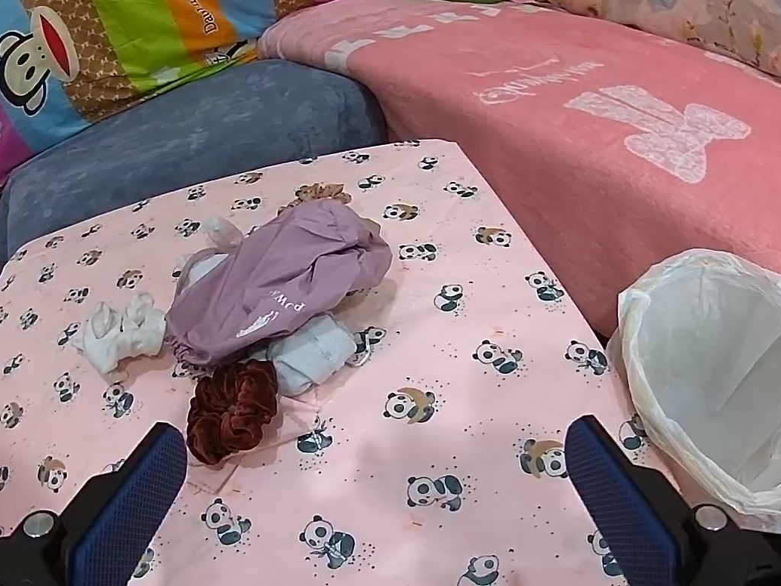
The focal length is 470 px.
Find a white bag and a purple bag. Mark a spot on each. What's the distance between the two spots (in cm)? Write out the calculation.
White bag: pixel (742, 379), depth: about 38.2 cm
Purple bag: pixel (297, 266), depth: about 33.7 cm
Offset across the image: about 46.6 cm
Depth offset = 38.2 - 33.7 = 4.5 cm
Straight-line distance = sqrt(offset across the image^2 + depth offset^2) = sqrt(46.6^2 + 4.5^2) = 46.8 cm
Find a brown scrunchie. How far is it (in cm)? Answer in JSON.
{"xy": [234, 402], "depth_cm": 30.1}
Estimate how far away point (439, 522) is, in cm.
25.6
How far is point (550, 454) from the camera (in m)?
0.276
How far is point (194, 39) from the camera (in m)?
0.879
